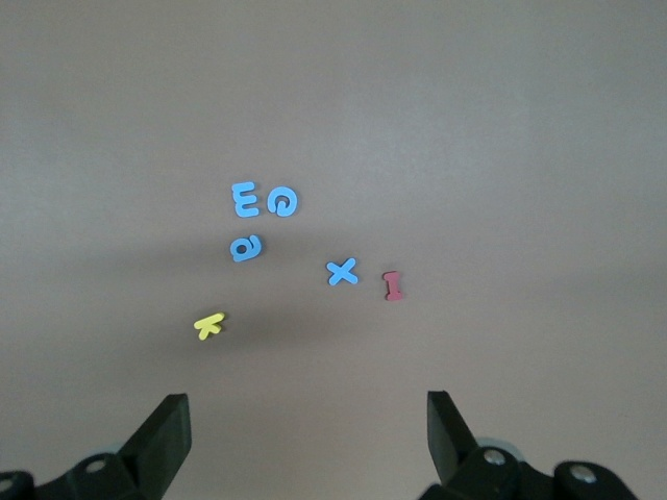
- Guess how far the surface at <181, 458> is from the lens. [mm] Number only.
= 138
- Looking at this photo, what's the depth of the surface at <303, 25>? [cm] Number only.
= 41.5
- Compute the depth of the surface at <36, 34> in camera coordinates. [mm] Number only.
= 414
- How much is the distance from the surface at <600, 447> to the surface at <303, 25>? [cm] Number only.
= 58.9
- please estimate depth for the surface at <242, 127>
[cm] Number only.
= 42.9
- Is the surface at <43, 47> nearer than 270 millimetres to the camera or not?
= no
